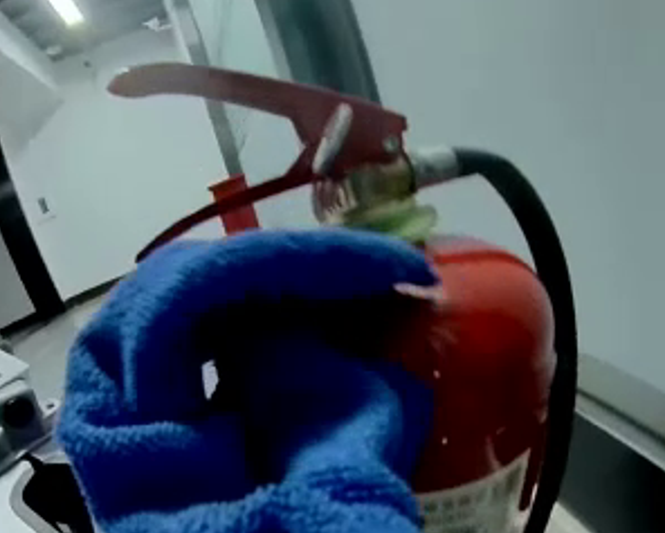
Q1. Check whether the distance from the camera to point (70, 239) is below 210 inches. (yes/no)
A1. yes

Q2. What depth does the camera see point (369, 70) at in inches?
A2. about 22.2 inches

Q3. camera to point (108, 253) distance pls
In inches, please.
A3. about 157.9 inches

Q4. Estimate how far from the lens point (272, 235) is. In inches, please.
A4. about 3.5 inches

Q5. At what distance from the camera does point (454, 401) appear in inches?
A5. about 3.7 inches

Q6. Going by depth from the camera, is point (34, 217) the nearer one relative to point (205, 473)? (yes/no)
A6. no

